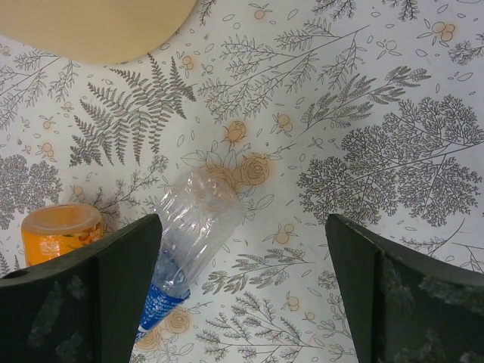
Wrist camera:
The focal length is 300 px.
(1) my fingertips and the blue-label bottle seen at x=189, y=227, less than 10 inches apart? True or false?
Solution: True.
